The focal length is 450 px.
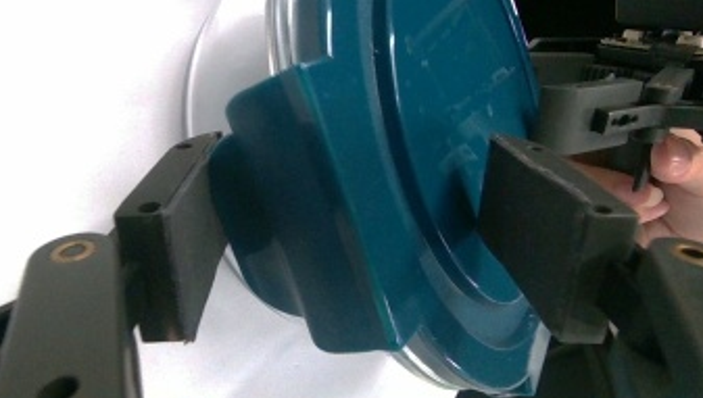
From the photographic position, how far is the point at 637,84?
6.50 inches

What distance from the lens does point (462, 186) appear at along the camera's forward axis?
0.10m

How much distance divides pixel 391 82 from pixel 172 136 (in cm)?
7.1

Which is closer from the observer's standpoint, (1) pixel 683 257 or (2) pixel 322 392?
(1) pixel 683 257

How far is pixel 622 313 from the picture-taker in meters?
0.07

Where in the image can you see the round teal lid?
(405,126)

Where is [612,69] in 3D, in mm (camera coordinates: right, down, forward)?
(123, -61, 217)

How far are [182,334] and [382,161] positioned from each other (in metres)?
0.04

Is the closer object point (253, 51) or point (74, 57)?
point (74, 57)

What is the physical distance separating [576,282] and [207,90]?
4.45 inches

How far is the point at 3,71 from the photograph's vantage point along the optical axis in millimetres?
94

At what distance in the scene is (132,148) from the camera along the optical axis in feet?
0.38

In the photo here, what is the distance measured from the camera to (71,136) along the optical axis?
10.4 centimetres

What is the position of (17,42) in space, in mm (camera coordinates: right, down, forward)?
(-77, -36, 98)

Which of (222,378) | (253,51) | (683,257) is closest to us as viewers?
(683,257)

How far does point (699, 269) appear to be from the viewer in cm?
6.6

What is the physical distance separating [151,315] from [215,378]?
61 millimetres

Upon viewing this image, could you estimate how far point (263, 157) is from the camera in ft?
0.26
